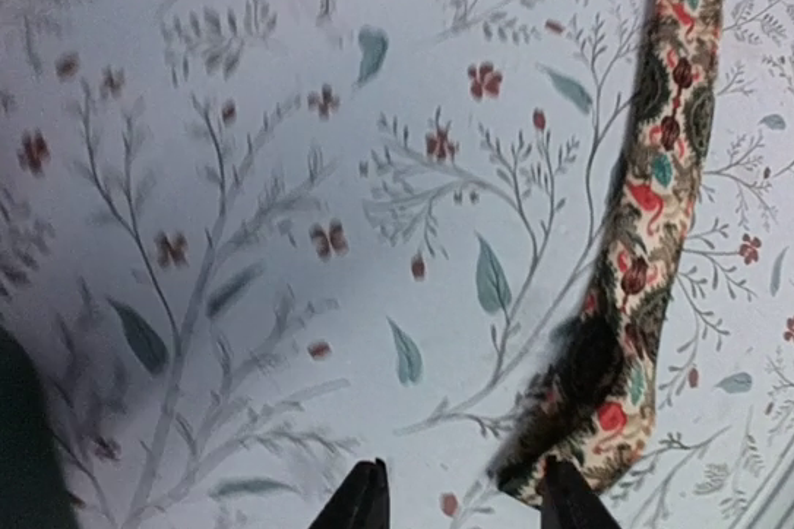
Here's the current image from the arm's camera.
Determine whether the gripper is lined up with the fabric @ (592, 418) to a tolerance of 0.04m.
Nope
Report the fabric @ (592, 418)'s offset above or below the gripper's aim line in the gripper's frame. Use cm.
5.6cm down.
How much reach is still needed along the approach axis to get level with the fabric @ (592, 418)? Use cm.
Roughly 6.9cm.
